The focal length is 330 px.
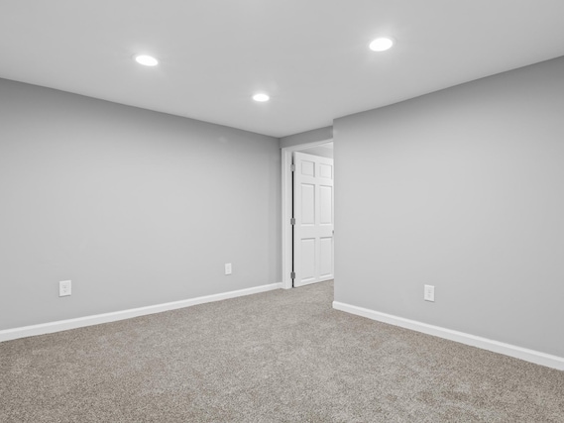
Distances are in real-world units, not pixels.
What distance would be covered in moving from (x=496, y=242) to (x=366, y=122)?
169cm

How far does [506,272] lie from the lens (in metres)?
2.48

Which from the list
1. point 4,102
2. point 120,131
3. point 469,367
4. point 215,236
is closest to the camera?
point 469,367

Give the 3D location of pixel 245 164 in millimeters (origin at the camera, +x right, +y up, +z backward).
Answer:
(-487, 621, -4390)

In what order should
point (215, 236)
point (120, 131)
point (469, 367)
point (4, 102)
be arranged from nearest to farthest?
point (469, 367) → point (4, 102) → point (120, 131) → point (215, 236)

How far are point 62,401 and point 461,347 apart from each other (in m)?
2.76

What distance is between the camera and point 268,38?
2056mm

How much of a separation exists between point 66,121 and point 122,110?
20.5 inches

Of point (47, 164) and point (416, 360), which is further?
point (47, 164)

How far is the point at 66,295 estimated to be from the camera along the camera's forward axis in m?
3.02

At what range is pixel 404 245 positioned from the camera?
10.2 feet

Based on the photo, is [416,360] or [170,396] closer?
[170,396]

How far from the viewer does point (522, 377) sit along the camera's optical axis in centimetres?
210

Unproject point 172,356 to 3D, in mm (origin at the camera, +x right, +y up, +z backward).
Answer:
(-808, -1073, -2453)

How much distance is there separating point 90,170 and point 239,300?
7.11 feet

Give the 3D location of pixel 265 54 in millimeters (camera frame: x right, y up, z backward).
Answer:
(-116, 1084, -2281)

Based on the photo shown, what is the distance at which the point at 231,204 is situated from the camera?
424 centimetres

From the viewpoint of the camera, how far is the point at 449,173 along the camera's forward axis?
2814 millimetres

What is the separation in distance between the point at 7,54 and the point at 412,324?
384 cm

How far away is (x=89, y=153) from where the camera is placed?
10.4 feet

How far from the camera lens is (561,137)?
2.24 metres

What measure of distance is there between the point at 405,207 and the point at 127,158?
2.83 metres

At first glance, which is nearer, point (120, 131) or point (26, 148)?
point (26, 148)
